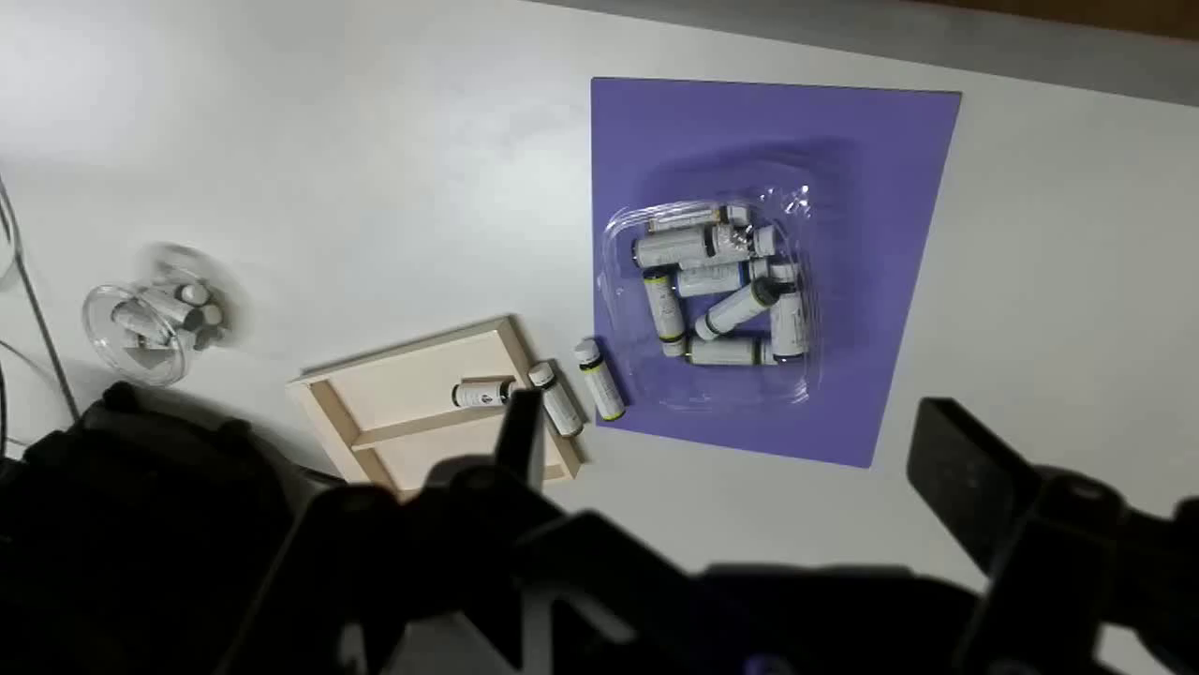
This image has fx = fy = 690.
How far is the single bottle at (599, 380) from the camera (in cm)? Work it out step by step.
Real size ≈ 8.4 cm
Opposite edges: (583, 338), (615, 419)
Size in pixels = sqrt((615 - 583)^2 + (419 - 338)^2) = 87 px
Distance = focal length * real size / size in pixels = 690 * 8.4 / 87 = 66.6 cm
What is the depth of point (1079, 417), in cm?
55.9
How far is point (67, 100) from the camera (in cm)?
66.6
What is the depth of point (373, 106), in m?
0.583
